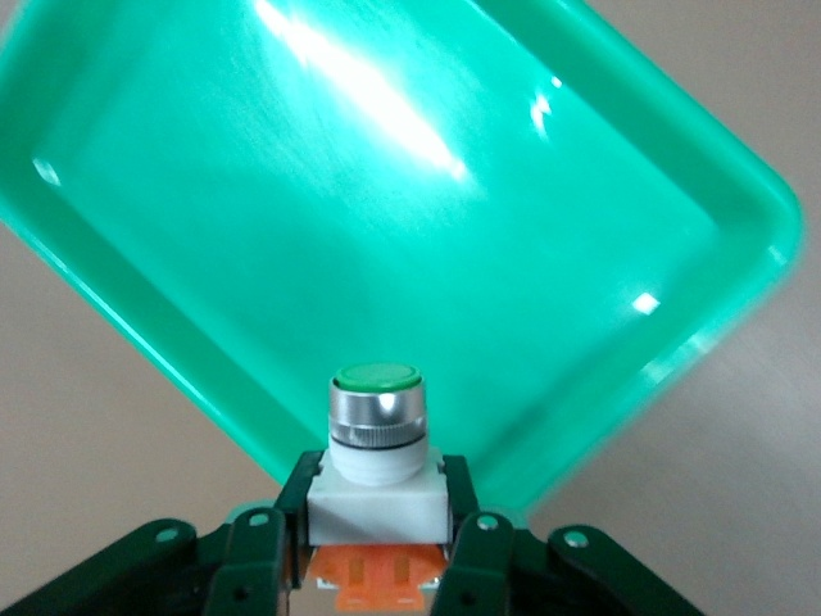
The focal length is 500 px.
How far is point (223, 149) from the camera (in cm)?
25.3
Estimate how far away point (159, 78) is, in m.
0.252
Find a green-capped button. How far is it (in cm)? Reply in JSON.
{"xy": [376, 443], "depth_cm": 13.2}
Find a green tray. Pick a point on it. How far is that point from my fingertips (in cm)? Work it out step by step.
Where the fingertips would meet: pixel (383, 501), depth ≈ 16.4 cm
Green tray: pixel (154, 168), depth ≈ 26.1 cm
Forward = object depth − fingertip depth = 26.1 − 16.4 = 9.7 cm
Right of the fingertips ≈ -12.7 cm
Down from the fingertips ≈ -13.9 cm
Distance = √(forward² + right² + down²) = √(9.7² + (-12.7)² + (-13.9)²) = 21.2 cm
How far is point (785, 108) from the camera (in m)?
0.210
